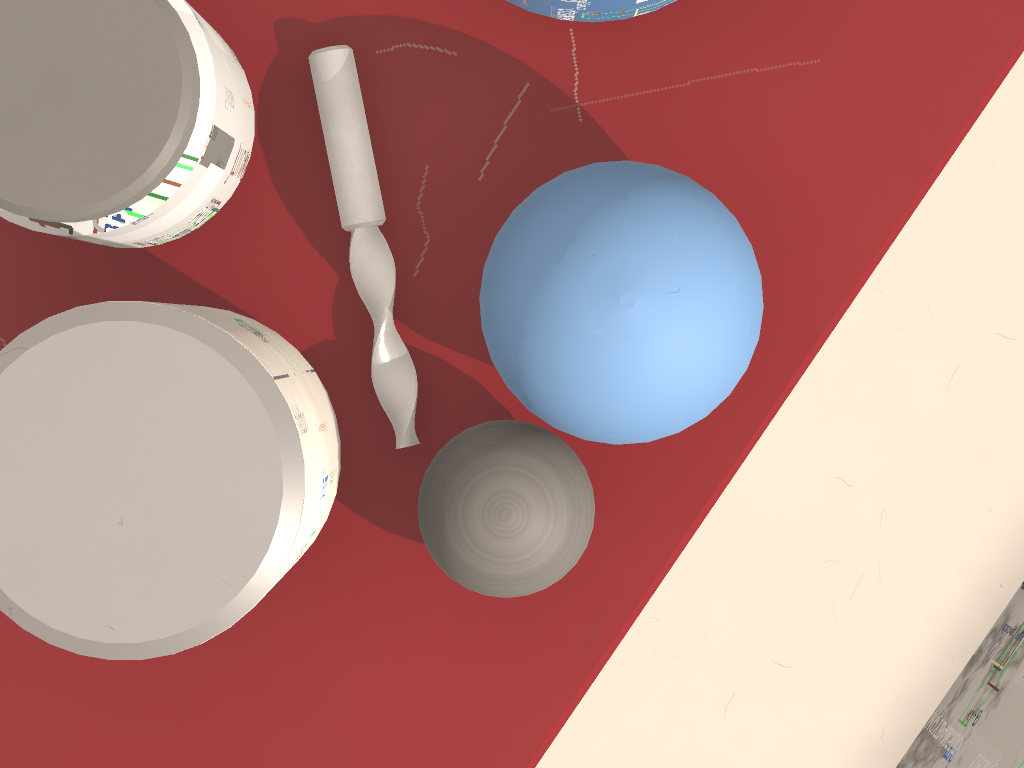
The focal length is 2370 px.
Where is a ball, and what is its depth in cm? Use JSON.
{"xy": [506, 508], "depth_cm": 55.0}
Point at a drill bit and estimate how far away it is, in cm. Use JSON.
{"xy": [365, 230], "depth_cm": 58.2}
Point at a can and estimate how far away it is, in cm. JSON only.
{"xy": [155, 474], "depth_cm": 48.2}
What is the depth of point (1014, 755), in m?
1.31
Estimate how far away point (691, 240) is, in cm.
53.1
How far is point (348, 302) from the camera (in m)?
0.59
